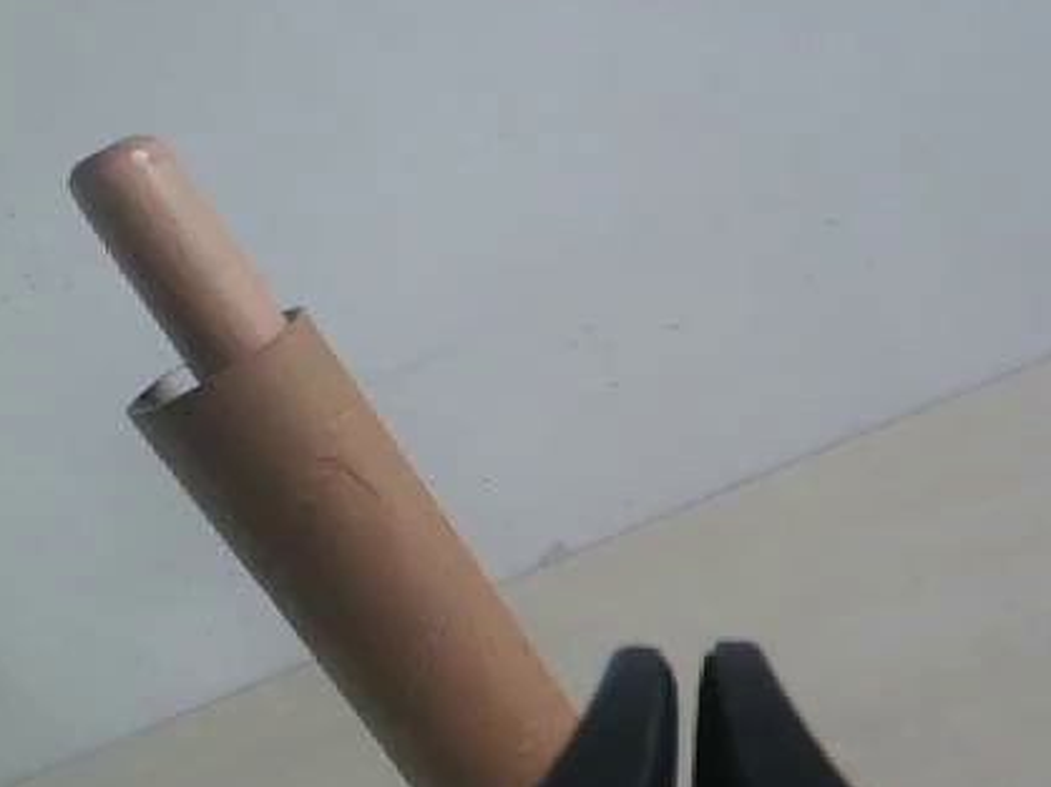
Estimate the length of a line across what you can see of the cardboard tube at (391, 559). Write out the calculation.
Actual span: about 4.5 cm
Opposite edges: (299, 630), (443, 520)
Span in the image = sqrt((443 - 299)^2 + (630 - 520)^2) = 181 px
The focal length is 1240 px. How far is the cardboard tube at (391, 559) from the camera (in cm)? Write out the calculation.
Depth = focal length * actual span / span in the image = 1240 * 4.5 / 181 = 30.8 cm
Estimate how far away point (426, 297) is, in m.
0.687
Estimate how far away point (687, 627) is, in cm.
62.0
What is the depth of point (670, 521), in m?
0.730
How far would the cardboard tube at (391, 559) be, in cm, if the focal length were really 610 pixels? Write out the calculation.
Depth = focal length * actual span / span in the image = 610 * 4.5 / 181 = 15.2 cm
